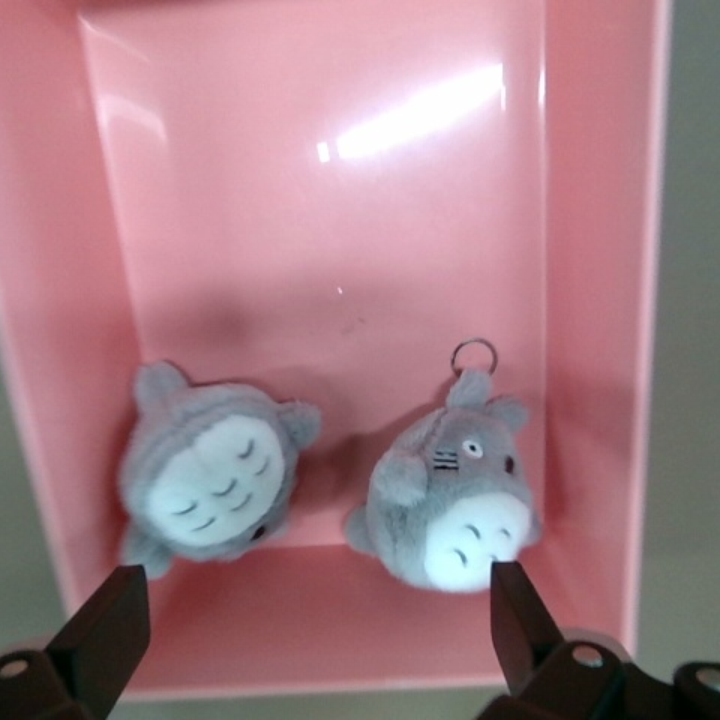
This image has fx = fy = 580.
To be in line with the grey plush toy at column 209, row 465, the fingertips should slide 5.5 cm to the left.
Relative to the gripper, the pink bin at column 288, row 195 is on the left.
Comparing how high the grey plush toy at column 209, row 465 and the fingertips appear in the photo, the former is higher.
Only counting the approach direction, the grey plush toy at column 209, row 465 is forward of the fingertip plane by 9.9 cm.
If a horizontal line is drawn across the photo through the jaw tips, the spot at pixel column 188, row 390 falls above it.
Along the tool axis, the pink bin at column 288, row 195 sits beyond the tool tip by 13.9 cm.
